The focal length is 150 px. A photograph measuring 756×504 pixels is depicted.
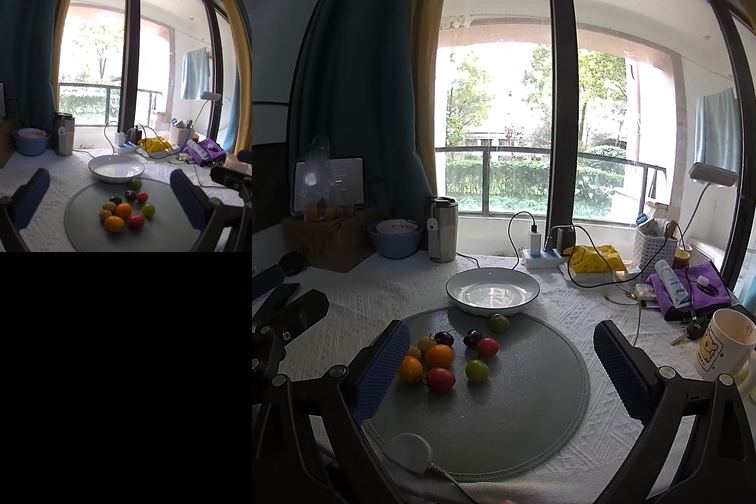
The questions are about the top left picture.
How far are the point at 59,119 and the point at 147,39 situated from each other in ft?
7.350

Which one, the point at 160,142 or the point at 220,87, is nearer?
the point at 160,142

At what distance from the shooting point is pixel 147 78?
230.9cm

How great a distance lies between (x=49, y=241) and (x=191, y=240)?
0.862 ft

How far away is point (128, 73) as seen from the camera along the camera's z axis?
70.3 cm

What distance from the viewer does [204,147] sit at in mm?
613

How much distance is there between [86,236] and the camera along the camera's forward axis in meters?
0.195

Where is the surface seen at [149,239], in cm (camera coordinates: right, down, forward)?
(5.0, 20.5, 20.3)

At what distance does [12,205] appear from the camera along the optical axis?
5.5cm

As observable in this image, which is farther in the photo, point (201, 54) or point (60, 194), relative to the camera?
point (201, 54)

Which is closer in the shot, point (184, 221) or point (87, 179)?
point (184, 221)

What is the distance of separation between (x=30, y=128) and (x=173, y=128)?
0.674 meters

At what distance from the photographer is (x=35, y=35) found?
0.392m

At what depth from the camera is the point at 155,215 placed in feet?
0.884

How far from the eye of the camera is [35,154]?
0.462m

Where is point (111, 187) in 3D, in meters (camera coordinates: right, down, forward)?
(-0.037, 0.167, 0.367)

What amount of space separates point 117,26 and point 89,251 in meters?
1.372

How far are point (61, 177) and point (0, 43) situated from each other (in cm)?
59.0

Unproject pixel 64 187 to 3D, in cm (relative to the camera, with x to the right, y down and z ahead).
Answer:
(-16.0, 16.3, 33.6)

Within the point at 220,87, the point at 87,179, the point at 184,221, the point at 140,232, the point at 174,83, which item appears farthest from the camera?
the point at 174,83

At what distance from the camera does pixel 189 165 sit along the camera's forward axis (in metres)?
0.531

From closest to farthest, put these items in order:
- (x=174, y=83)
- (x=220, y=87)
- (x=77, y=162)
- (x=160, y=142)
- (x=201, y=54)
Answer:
(x=77, y=162), (x=160, y=142), (x=220, y=87), (x=201, y=54), (x=174, y=83)

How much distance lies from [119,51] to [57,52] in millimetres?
778
